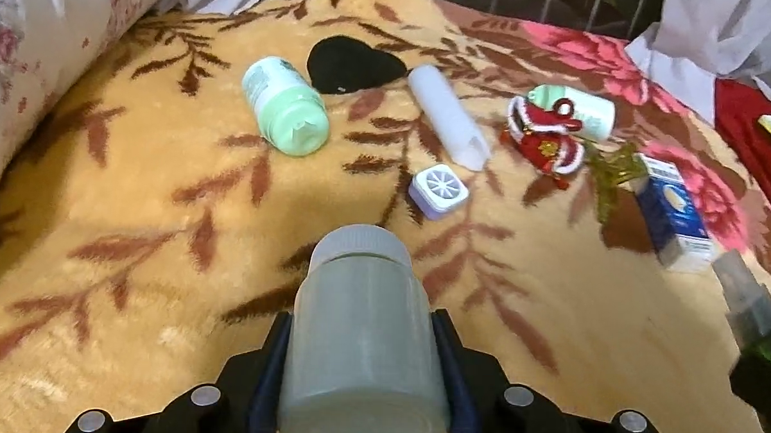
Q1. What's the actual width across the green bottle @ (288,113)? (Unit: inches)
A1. approximately 1.8 inches

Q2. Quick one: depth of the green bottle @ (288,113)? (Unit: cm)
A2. approximately 24.6 centimetres

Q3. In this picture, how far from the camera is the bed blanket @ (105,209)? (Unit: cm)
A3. approximately 22.0 centimetres

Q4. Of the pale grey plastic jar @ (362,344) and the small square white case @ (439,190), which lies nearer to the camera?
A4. the pale grey plastic jar

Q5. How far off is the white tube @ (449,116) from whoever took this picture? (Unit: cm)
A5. approximately 28.9 centimetres

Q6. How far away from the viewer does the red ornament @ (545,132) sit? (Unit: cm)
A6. approximately 28.7 centimetres

